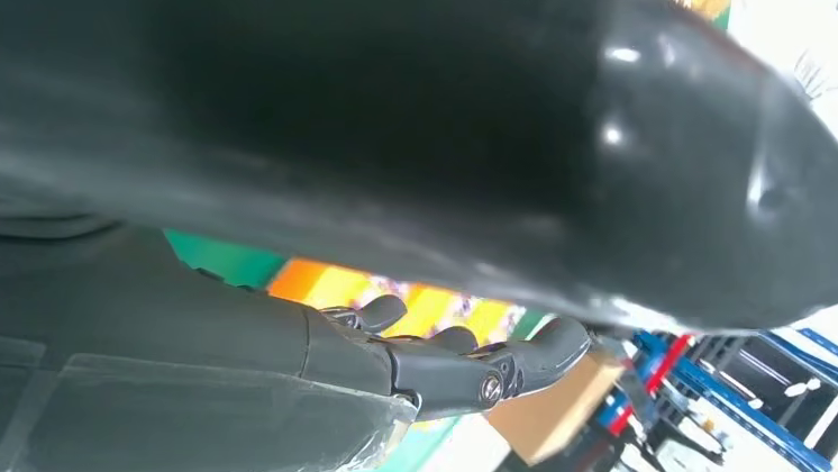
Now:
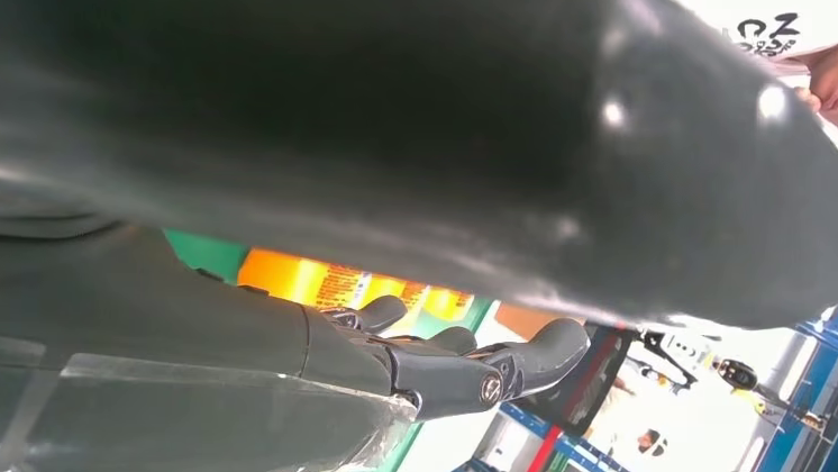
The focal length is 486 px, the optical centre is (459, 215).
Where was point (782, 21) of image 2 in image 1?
hidden
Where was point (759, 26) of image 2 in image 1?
hidden
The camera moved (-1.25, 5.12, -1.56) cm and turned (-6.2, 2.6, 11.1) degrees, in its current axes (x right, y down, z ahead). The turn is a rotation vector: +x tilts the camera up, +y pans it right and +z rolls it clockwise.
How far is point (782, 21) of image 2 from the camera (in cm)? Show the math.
In image 1: hidden, so can't triangulate
Depth: about 77.7 cm
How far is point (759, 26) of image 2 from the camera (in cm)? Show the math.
In image 1: hidden, so can't triangulate
Depth: about 79.0 cm
